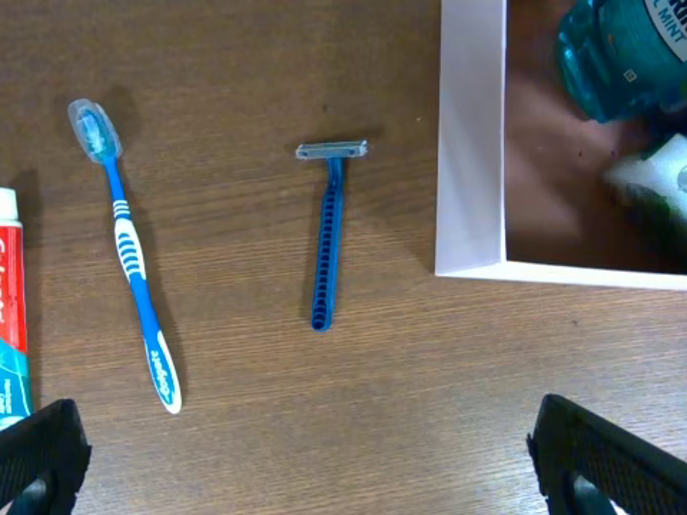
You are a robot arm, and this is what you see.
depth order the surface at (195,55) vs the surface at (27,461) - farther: The surface at (195,55)
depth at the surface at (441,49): 12.0 inches
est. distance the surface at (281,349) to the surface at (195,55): 7.7 inches
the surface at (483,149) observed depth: 9.6 inches
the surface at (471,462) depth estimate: 11.2 inches
